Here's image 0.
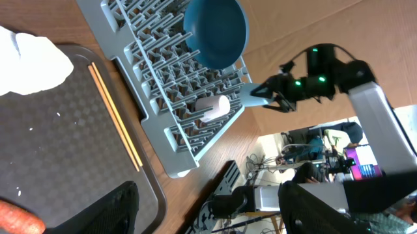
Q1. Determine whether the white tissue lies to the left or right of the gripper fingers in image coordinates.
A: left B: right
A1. A

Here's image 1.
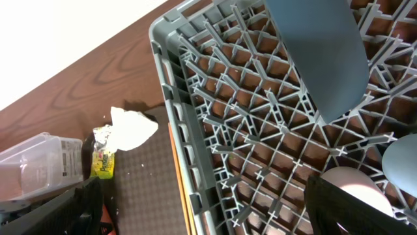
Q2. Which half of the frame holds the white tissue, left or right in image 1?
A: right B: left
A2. B

